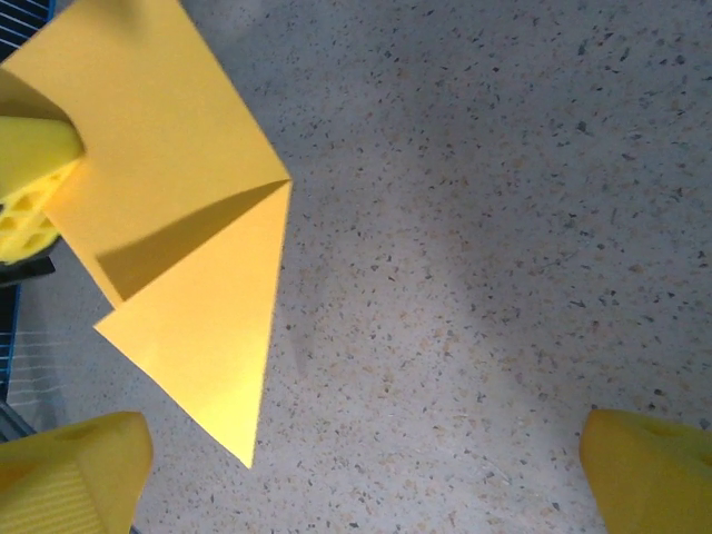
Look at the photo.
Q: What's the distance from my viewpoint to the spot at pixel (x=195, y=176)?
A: 6.4 in
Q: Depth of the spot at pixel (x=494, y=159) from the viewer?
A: 7.4 in
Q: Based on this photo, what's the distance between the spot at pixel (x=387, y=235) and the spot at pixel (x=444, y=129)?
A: 2.3 in
